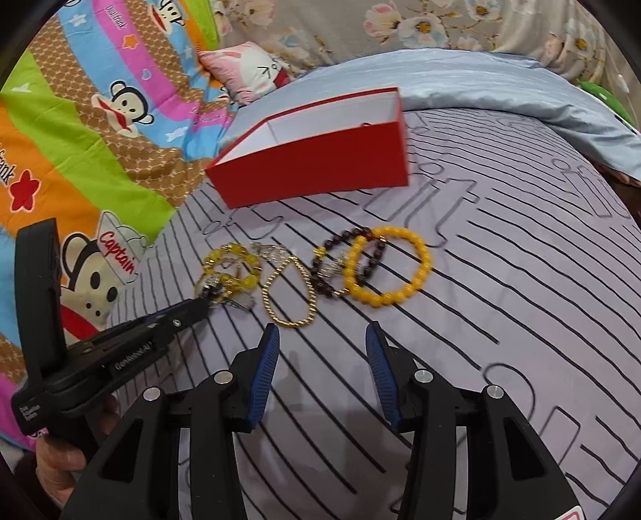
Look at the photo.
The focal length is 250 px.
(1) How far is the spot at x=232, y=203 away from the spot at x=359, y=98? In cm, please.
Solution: 24.0
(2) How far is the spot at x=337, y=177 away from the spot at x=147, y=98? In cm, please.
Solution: 66.1
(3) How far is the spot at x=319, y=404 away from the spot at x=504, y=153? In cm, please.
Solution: 31.1
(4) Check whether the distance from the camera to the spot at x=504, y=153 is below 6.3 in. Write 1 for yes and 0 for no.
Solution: 0
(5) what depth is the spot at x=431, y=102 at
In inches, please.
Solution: 12.8
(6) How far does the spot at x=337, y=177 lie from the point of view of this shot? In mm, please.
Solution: 230
